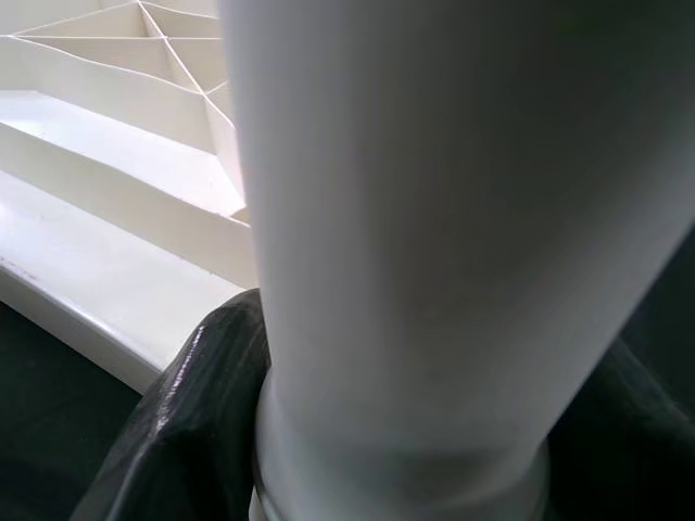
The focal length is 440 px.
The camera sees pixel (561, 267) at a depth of 4.9 centimetres.
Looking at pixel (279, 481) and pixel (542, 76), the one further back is pixel (279, 481).
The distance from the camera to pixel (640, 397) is 5.7 centimetres.
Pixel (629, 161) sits 4.2 centimetres from the camera.
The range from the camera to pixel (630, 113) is 3.9 centimetres.
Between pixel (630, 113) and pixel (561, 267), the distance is 1.7 centimetres.
